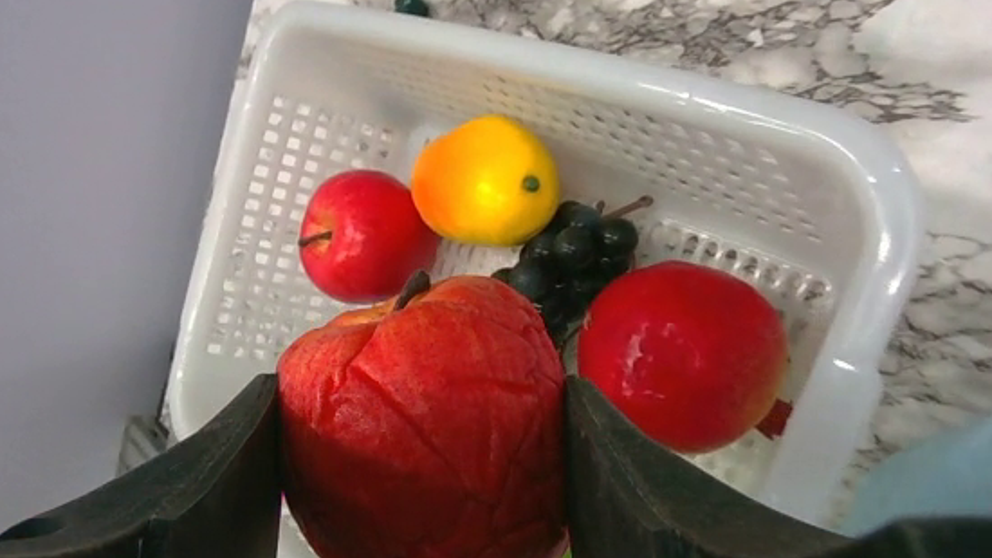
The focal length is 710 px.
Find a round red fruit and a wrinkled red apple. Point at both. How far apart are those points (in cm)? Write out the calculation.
Round red fruit: at (684, 353), depth ~ 24.0 cm
Wrinkled red apple: at (422, 466), depth ~ 11.7 cm
Gap in the image plane ~ 8.2 cm
Depth gap = 24.0 - 11.7 = 12.3 cm
Distance = sqrt(gap in the image plane**2 + depth gap**2) = sqrt(8.2**2 + 12.3**2) = 14.8 cm
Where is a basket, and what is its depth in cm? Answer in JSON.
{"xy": [864, 223], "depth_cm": 18.2}
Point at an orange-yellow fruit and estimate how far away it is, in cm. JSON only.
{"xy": [487, 179], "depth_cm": 30.8}
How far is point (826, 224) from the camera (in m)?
0.238
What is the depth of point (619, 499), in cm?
8.9
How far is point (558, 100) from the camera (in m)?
0.273
